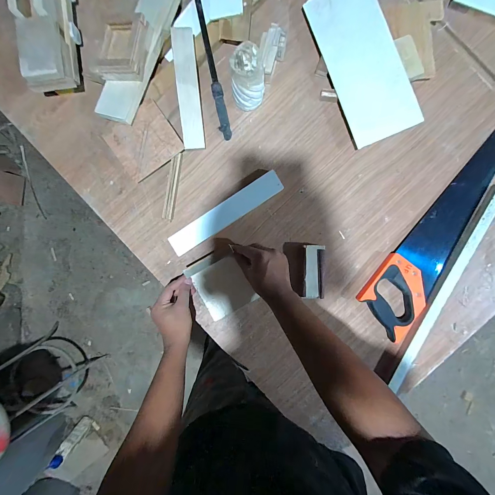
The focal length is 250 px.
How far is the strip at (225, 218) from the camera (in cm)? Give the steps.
Opposite edges: (173, 248), (279, 178)
True size ≈ 26.3 cm
Apparent size = √((279 - 173)² + (248 - 178)²) = 127 px
Distance from the camera = focal length · true size / apparent size = 250 · 26.3 / 127 = 51.8 cm
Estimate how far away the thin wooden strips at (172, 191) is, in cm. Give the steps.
Opposite edges: (177, 154), (167, 220)
True size ≈ 13.9 cm
Apparent size = √((177 - 167)² + (220 - 154)²) = 67 px
Distance from the camera = focal length · true size / apparent size = 250 · 13.9 / 67 = 51.9 cm
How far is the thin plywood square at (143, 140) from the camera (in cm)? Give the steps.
Opposite edges: (110, 122), (147, 177)
True size ≈ 13.5 cm
Apparent size = √((147 - 110)² + (177 - 122)²) = 66 px
Distance from the camera = focal length · true size / apparent size = 250 · 13.5 / 66 = 51.1 cm
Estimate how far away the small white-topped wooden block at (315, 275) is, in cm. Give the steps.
Opposite edges: (314, 245), (313, 299)
True size ≈ 11.0 cm
Apparent size = √((314 - 313)² + (299 - 245)²) = 54 px
Distance from the camera = focal length · true size / apparent size = 250 · 11.0 / 54 = 50.9 cm
